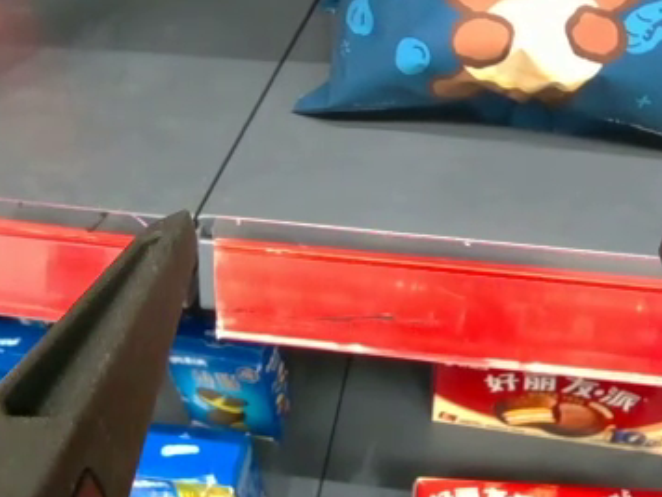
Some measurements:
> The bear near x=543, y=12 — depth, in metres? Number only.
0.248
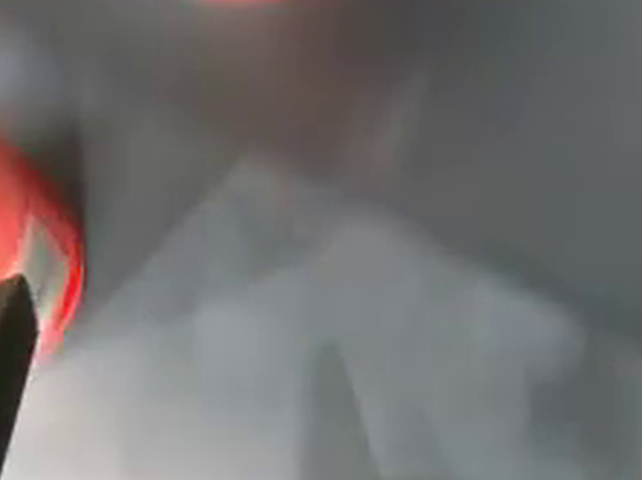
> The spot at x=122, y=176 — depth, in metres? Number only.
0.316
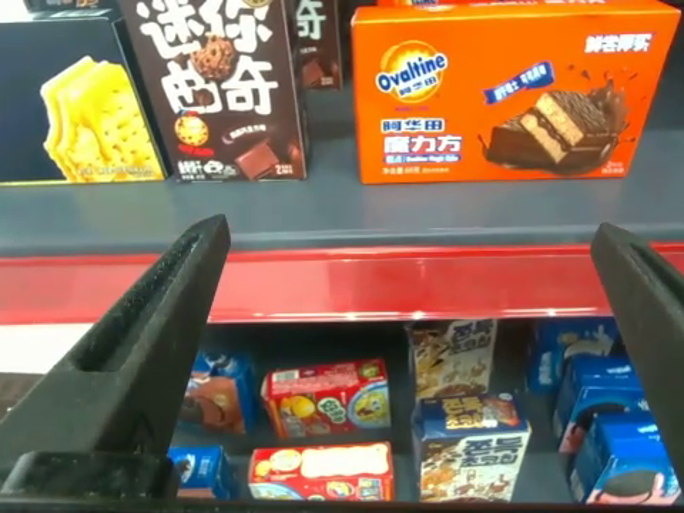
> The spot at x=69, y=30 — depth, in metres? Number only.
0.281
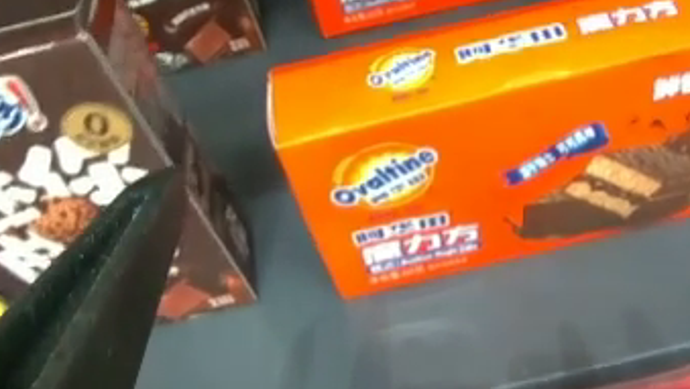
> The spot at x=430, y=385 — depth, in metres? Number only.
0.263
